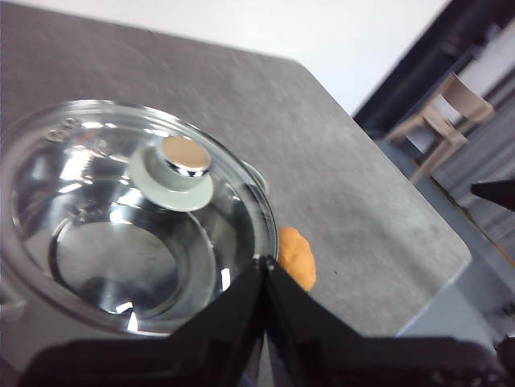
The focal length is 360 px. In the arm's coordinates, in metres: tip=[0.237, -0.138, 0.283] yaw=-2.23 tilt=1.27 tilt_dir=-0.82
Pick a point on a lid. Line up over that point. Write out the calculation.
Lid: at (129, 201)
Going straight down, the gripper lands: below the image
Offset right in the image ~ -0.054 m
Offset up in the image ~ 0.226 m
Image right, in the arm's axes = (cos(yaw), sin(yaw)) = (cos(-2.23), sin(-2.23)) = (-0.612, -0.790)
Image up, in the arm's axes = (-sin(yaw), cos(yaw)) = (0.790, -0.612)
Move = offset right * image right + offset up * image up = -0.054 * (-0.612, -0.790) + 0.226 * (0.790, -0.612) = (0.212, -0.096) m
Target = tip + move = (0.237, -0.138) + (0.212, -0.096) = (0.449, -0.234) m
Length of the move = sqrt(0.212**2 + (-0.096)**2) = 0.233 m
Lined up before moving (within 0.02 m)? 0.233 >= 0.02, so no
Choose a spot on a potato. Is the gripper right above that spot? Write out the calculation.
Potato: at (297, 256)
Going straight down, the gripper lands: below the image
Offset right in the image ~ 0.168 m
Offset up in the image ~ 0.235 m
Image right, in the arm's axes = (cos(yaw), sin(yaw)) = (cos(-2.23), sin(-2.23)) = (-0.612, -0.790)
Image up, in the arm's axes = (-sin(yaw), cos(yaw)) = (0.790, -0.612)
Move = offset right * image right + offset up * image up = 0.168 * (-0.612, -0.790) + 0.235 * (0.790, -0.612) = (0.083, -0.277) m
Target = tip + move = (0.237, -0.138) + (0.083, -0.277) = (0.320, -0.415) m
Length of the move = sqrt(0.083**2 + (-0.277)**2) = 0.289 m
Lined up (within 0.02 m)? 0.289 >= 0.02, so no
